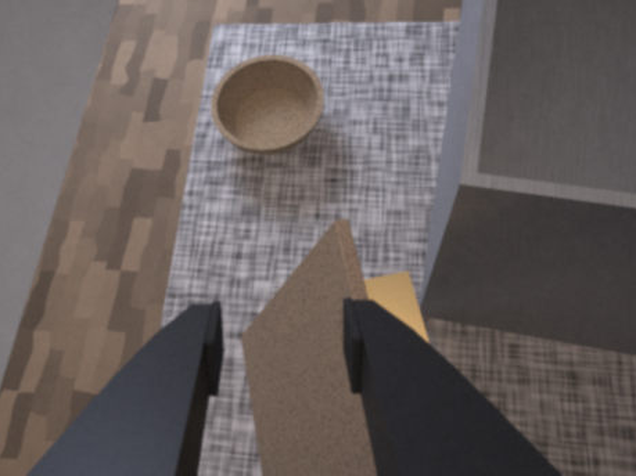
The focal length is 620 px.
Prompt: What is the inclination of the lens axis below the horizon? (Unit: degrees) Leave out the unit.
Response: 67

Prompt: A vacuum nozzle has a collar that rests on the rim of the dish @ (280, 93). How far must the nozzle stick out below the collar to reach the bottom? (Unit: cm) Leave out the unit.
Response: 1.9

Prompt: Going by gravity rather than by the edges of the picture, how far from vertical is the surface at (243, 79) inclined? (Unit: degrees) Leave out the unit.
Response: 21

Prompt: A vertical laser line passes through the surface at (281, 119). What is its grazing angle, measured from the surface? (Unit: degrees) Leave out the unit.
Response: 90

